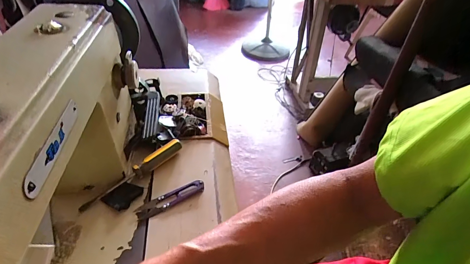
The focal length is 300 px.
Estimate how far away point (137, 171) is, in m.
0.426
